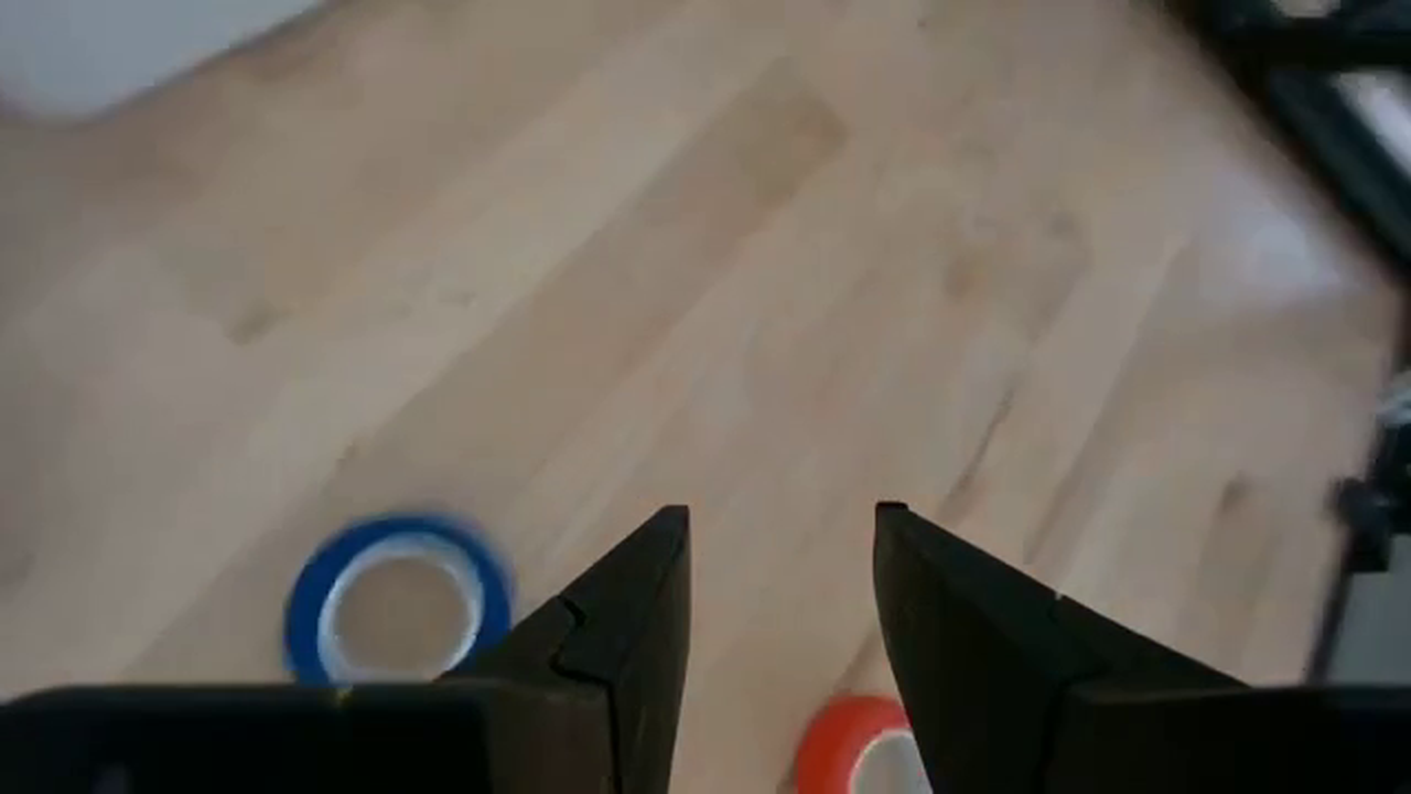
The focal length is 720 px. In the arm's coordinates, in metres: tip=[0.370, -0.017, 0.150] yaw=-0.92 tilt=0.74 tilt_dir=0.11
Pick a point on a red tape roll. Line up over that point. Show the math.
Red tape roll: pixel (860, 720)
Going straight down, the gripper lands at: (551, 568)
Offset right in the picture ~ 0.108 m
Offset up in the picture ~ -0.052 m
Picture right, in the arm's axes = (cos(yaw), sin(yaw)) = (cos(-0.92), sin(-0.92)) = (0.606, -0.796)
Picture up, in the arm's axes = (-sin(yaw), cos(yaw)) = (0.796, 0.606)
Move = offset right * picture right + offset up * picture up = 0.108 * (0.606, -0.796) + (-0.052) * (0.796, 0.606) = (0.024, -0.117) m
New position = tip + move = (0.370, -0.017) + (0.024, -0.117) = (0.394, -0.134) m
Distance to move = sqrt(0.024**2 + (-0.117)**2) = 0.119 m
Lined up already (within 0.02 m)? 0.119 >= 0.02, so no
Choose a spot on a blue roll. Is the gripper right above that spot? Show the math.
Blue roll: pixel (400, 537)
Going straight down, the gripper lands at: (551, 568)
Offset right in the picture ~ -0.050 m
Offset up in the picture ~ 0.007 m
Picture right, in the arm's axes = (cos(yaw), sin(yaw)) = (cos(-0.92), sin(-0.92)) = (0.606, -0.796)
Picture up, in the arm's axes = (-sin(yaw), cos(yaw)) = (0.796, 0.606)
Move = offset right * picture right + offset up * picture up = -0.050 * (0.606, -0.796) + 0.007 * (0.796, 0.606) = (-0.025, 0.044) m
New position = tip + move = (0.370, -0.017) + (-0.025, 0.044) = (0.345, 0.027) m
Distance to move = sqrt((-0.025)**2 + 0.044**2) = 0.051 m
Lined up (within 0.02 m)? 0.051 >= 0.02, so no
